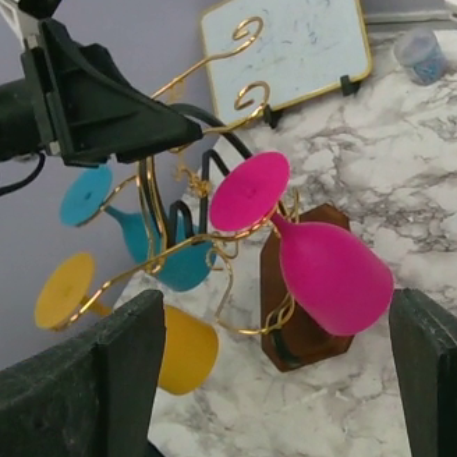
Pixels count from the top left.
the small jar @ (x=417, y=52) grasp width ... 2.1 inches.
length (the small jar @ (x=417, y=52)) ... 3.0 inches.
